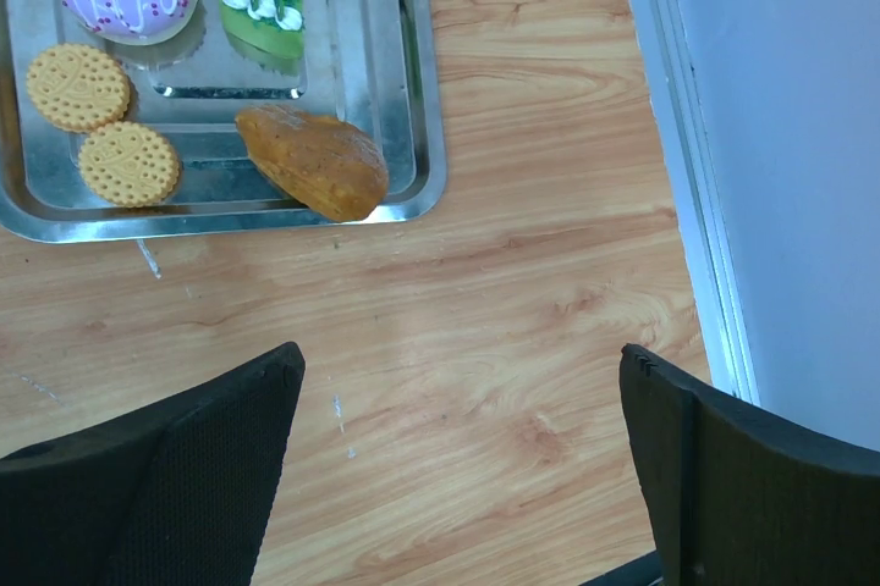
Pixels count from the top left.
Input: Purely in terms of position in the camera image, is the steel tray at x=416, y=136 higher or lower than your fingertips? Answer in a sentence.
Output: In the camera image, the steel tray at x=416, y=136 appears higher than the fingertips.
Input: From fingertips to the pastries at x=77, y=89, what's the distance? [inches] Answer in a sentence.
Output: The Euclidean distance from the gripper fingertips to the pastries at x=77, y=89 is 11.4 in.
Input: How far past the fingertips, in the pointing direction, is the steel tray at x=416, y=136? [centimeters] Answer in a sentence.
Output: The steel tray at x=416, y=136 lies ahead of the gripper tips, along the gripper axis, by 23.1 cm.
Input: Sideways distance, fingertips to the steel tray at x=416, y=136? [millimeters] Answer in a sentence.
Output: Laterally, the steel tray at x=416, y=136 lies away from the gripper tips by 40 mm left.
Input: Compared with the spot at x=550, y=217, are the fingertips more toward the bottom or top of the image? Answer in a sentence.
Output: The fingertips are nearer the bottom of the image than the spot at x=550, y=217.
